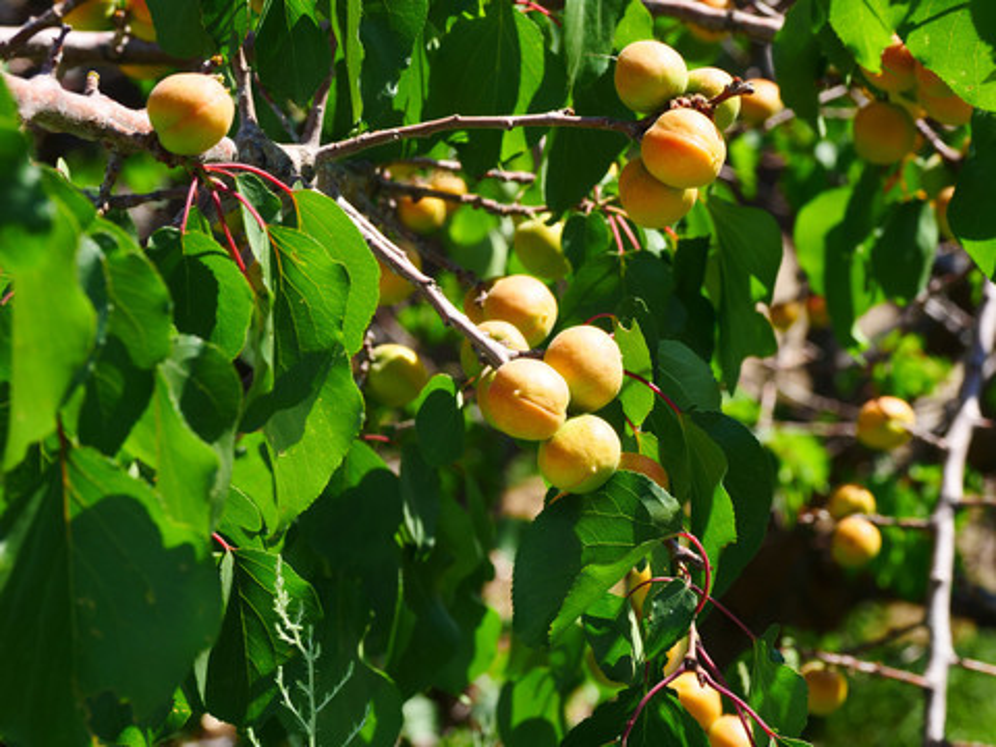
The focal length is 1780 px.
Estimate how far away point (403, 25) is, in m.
0.849
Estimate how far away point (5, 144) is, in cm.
56.7
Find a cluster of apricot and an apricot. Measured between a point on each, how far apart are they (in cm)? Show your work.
Cluster of apricot: at (673, 131), depth ≈ 78.1 cm
Apricot: at (189, 113), depth ≈ 71.9 cm
Difference in the image plane ≈ 20.1 cm
Depth difference = 78.1 − 71.9 = 6.2 cm
Distance = √(difference in the image plane² + depth difference²) = √(20.1² + 6.2²) = 21.0 cm
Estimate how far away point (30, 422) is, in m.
0.580
